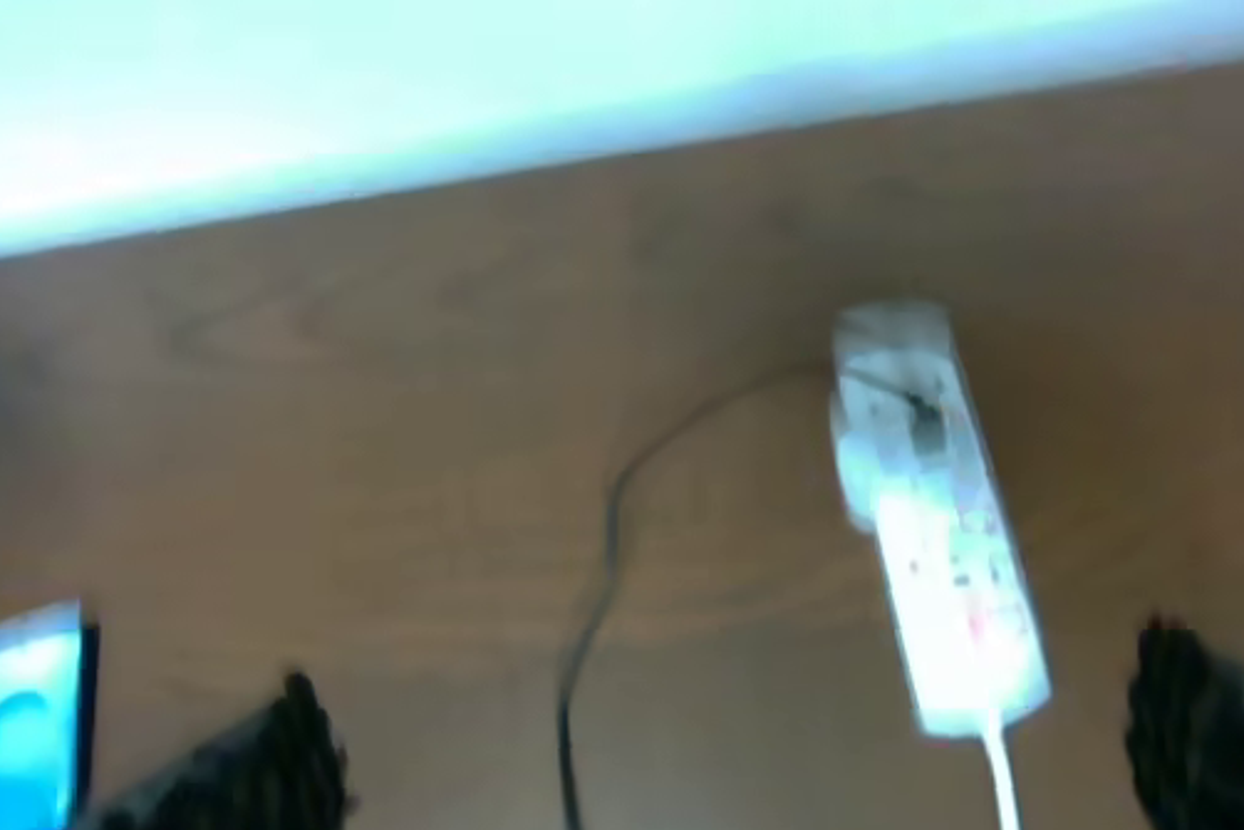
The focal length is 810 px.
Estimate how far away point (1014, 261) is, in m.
0.508
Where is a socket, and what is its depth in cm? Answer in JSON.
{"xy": [950, 553], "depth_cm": 40.7}
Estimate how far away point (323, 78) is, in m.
0.502
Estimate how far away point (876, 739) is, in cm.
40.1
